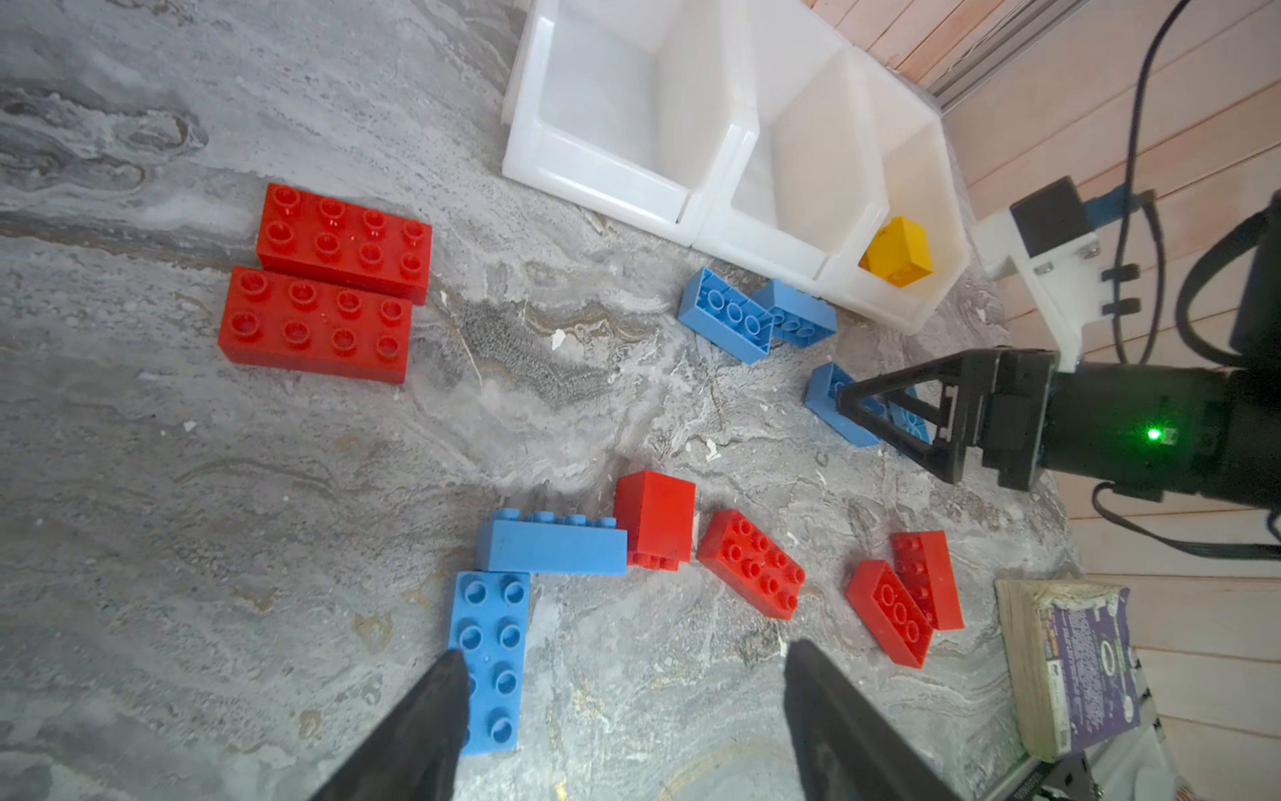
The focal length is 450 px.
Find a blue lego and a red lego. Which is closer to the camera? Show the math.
Blue lego: pixel (718, 310), depth: about 29.3 cm
Red lego: pixel (326, 240), depth: about 19.1 cm
Comparison: 19.1 < 29.3
Answer: red lego
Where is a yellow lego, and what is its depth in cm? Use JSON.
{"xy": [896, 259], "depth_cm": 35.2}
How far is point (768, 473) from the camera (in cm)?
31.2
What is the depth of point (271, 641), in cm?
16.9
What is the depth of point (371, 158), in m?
0.23
